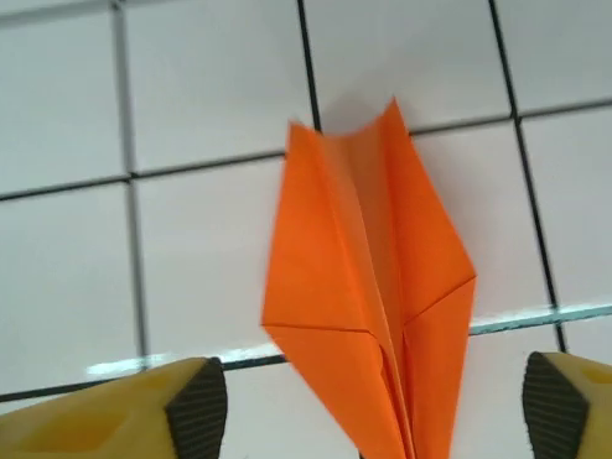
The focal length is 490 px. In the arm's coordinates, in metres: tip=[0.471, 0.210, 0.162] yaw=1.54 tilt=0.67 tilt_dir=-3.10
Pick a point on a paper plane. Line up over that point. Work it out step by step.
Paper plane: at (371, 271)
Spot straight below the gripper: (390, 337)
Error right in the image ≈ -0.008 m
Error up in the image ≈ 0.030 m
Image right, in the arm's axes = (cos(yaw), sin(yaw)) = (cos(1.54), sin(1.54)) = (0.031, 1.000)
Image up, in the arm's axes = (-sin(yaw), cos(yaw)) = (-1.000, 0.031)
Move = error right × image right + error up × image up = -0.008 × (0.031, 1.000) + 0.030 × (-1.000, 0.031) = (-0.030, -0.007) m
Goal = tip + move = (0.471, 0.210) + (-0.030, -0.007) = (0.441, 0.203) m
Distance to move = √((-0.030)² + (-0.007)²) = 0.031 m
Lined up already (within 0.02 m)? 0.031 ≥ 0.02, so no
